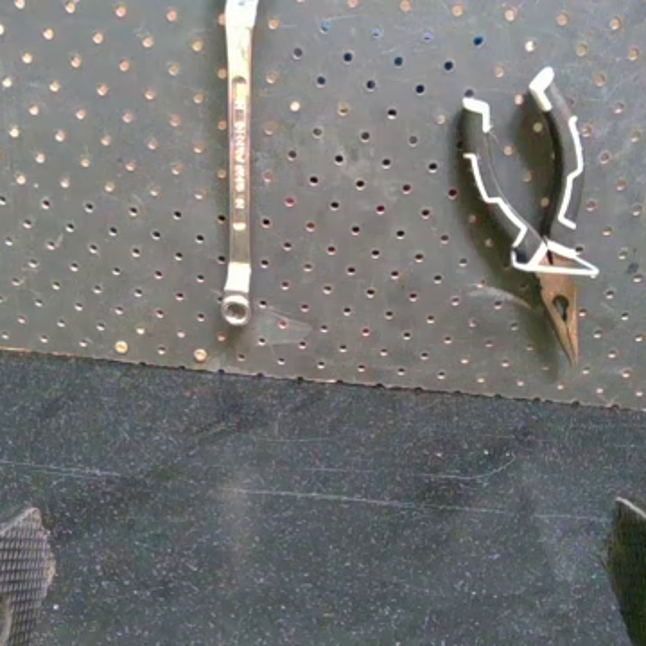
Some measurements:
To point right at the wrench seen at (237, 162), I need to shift 5.8 centimeters left and 1.2 centimeters up.
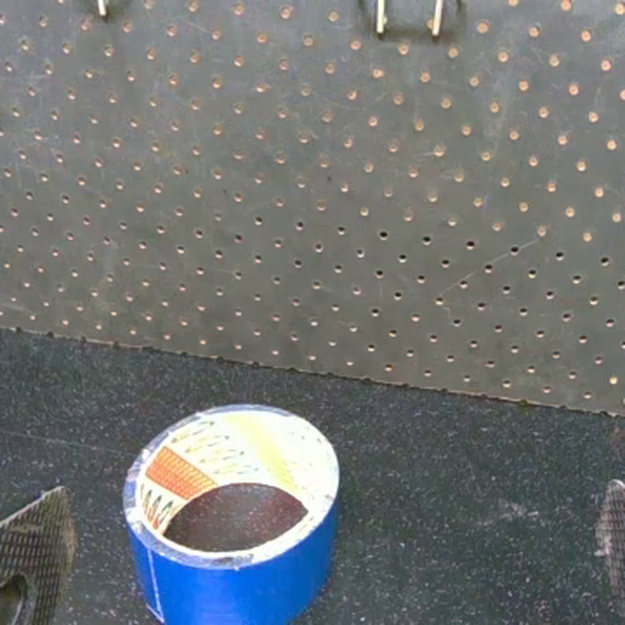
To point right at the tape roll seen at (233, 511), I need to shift 5.5 centimeters left and 14.7 centimeters down.
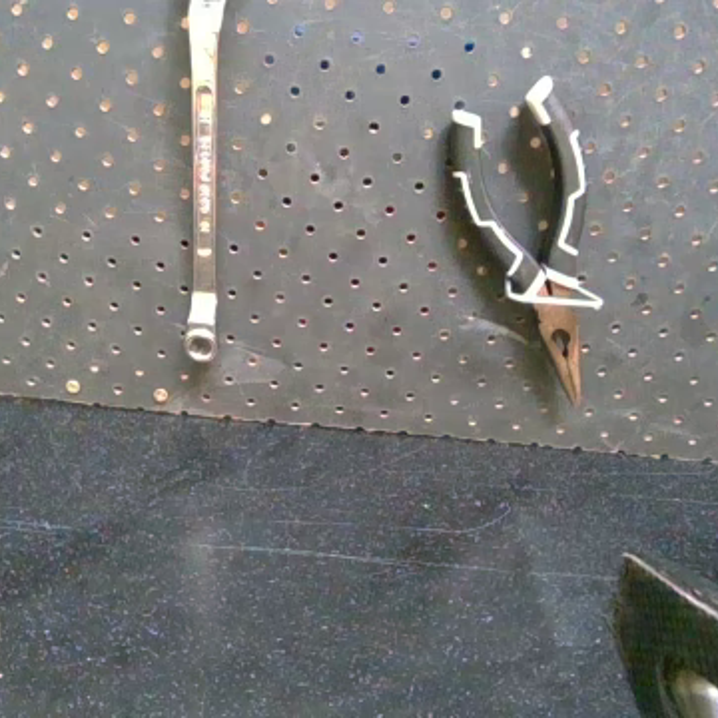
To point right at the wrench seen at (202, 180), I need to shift 5.8 centimeters left and 1.2 centimeters up.
